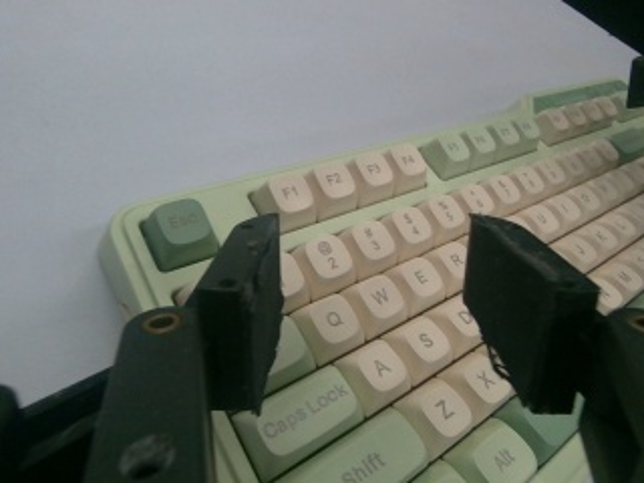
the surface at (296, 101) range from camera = 252 millimeters
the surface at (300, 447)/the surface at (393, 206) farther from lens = The surface at (393, 206)
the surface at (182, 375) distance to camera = 61 millimeters
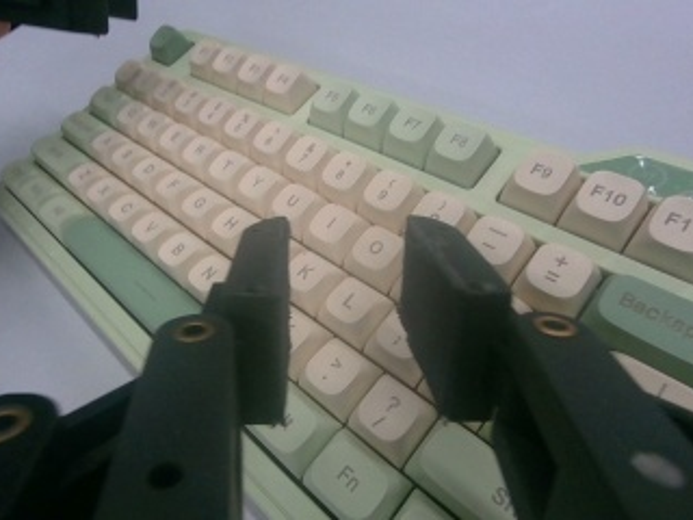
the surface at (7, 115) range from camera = 303 millimeters
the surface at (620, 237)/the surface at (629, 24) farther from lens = The surface at (629, 24)
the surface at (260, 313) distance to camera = 77 millimeters
